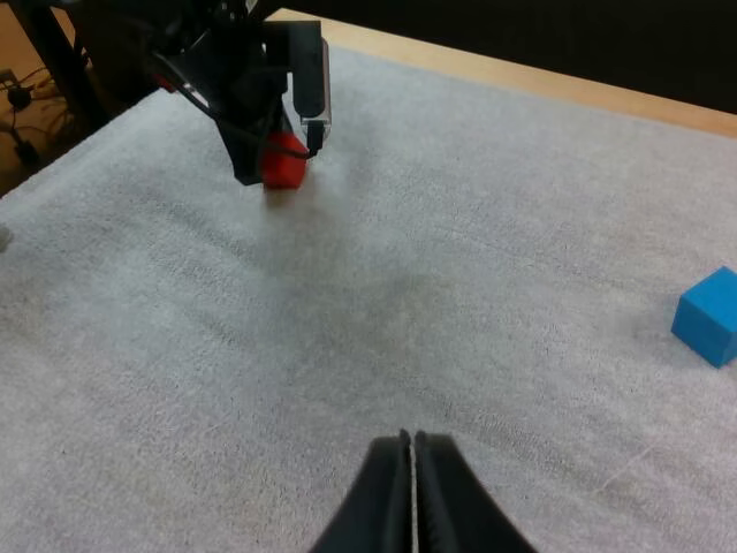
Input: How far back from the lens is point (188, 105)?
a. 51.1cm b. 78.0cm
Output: b
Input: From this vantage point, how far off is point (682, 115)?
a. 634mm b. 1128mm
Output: a
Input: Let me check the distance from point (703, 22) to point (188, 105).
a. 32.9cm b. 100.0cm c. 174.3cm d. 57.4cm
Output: d
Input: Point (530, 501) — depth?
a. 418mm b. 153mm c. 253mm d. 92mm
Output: a
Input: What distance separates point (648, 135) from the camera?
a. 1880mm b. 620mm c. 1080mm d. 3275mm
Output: b
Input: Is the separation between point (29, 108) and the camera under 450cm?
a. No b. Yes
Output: b
